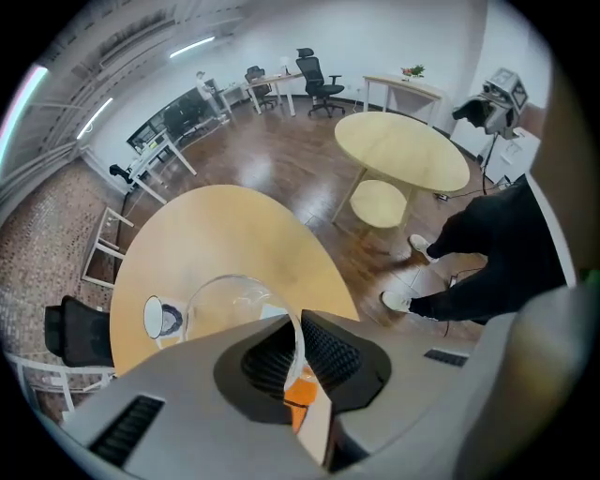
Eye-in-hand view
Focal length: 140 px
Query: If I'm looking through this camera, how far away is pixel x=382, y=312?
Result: around 31.0 in
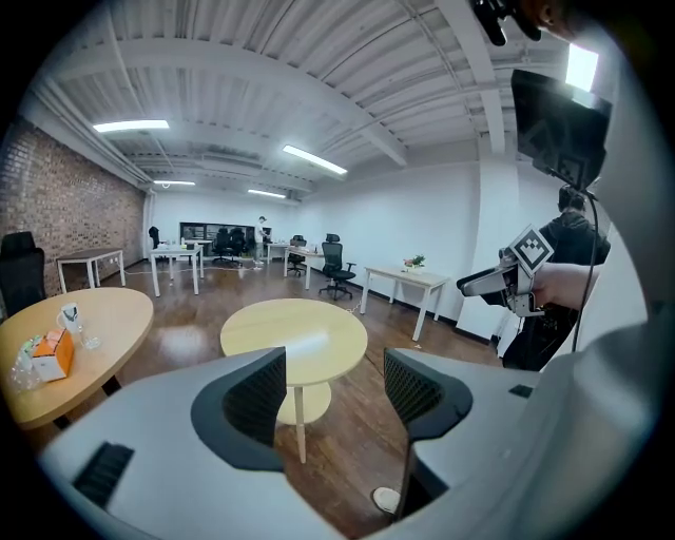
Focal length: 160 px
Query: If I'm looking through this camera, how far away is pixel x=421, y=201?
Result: around 98.5 in
